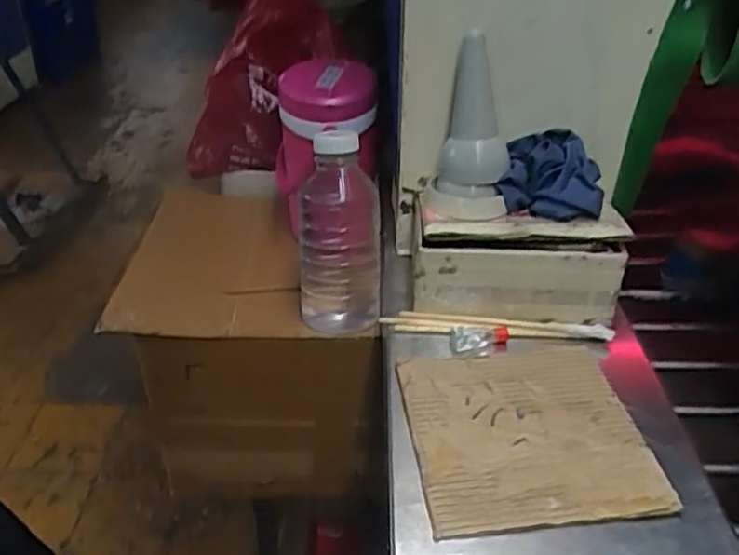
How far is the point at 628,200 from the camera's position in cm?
76.4

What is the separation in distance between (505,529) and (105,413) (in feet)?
4.746

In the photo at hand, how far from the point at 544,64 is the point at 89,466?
54.82 inches

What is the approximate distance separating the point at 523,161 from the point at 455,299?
0.491 feet

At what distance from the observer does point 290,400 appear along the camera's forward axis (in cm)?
82.9

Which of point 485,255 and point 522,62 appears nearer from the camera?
point 485,255

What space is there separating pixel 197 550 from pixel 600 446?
44.11 inches

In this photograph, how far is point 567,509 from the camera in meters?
0.474

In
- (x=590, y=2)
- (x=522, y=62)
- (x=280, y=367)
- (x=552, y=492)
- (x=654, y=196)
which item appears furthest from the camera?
(x=654, y=196)

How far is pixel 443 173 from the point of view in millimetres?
675

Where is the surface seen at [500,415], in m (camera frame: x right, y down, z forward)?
(0.106, 0.112, 0.548)

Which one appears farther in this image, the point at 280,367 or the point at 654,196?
the point at 654,196

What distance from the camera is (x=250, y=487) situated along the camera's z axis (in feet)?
3.011

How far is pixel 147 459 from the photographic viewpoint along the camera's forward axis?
148.7cm

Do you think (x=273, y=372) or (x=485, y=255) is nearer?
(x=485, y=255)

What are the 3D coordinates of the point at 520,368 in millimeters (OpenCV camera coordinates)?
(134, 80, 602)

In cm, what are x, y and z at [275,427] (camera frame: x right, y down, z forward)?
(-11.8, 18.9, 85.4)

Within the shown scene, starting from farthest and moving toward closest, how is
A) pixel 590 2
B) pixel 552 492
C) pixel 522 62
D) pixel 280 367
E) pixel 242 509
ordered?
pixel 242 509 → pixel 280 367 → pixel 522 62 → pixel 590 2 → pixel 552 492

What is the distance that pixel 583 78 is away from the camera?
2.200ft

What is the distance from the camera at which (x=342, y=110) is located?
0.813 meters

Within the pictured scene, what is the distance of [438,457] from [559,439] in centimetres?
9.8

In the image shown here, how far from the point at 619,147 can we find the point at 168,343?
1.781 feet

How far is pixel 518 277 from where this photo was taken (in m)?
0.635
